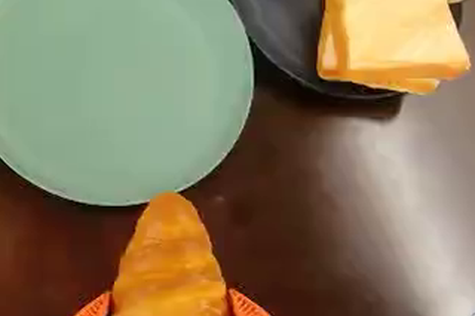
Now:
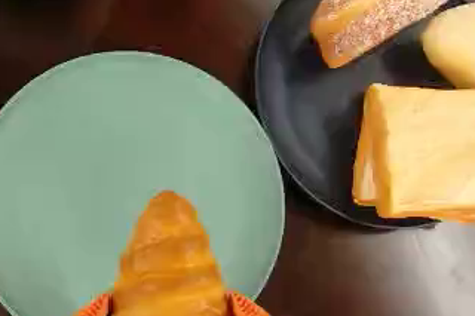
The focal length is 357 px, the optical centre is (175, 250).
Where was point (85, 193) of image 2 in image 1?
[71, 62]
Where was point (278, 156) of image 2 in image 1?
[249, 34]
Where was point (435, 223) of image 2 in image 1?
[391, 99]
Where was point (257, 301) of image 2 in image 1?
[231, 165]
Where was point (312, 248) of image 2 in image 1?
[282, 119]
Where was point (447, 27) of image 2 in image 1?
out of view
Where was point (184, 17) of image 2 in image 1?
out of view
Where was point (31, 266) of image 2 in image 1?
[21, 122]
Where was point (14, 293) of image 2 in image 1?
[4, 142]
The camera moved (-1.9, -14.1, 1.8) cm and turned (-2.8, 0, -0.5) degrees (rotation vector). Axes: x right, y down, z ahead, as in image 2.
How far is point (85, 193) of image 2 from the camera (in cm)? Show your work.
Match in image 1: (71, 62)
Lens distortion: small
With the camera's turn undone = (71, 62) rotated by (2.8, 0, 0.5) degrees = (70, 38)
Parallax in y = 38 - 193 = -155 px
Pixels from centre = 38 - 250 = -212 px
Depth = (focal length * move down - pixels from centre * move ahead) / parallax = (357 * (-14.1) - (-212) * 1.8) / (-155) = (-5033.7 - (-381.6)) / (-155) = -4652.1 / (-155) = 30.0 cm
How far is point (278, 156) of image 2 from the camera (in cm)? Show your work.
Match in image 1: (249, 34)
Lens distortion: small
With the camera's turn undone = (249, 34) rotated by (2.8, 0, 0.5) degrees = (253, 10)
Parallax in y = 10 - 156 = -146 px
Pixels from centre = 10 - 250 = -240 px
Depth = (focal length * move down - pixels from centre * move ahead) / parallax = (357 * (-14.1) - (-240) * 1.8) / (-146) = (-5033.7 - (-432)) / (-146) = -4601.7 / (-146) = 31.5 cm
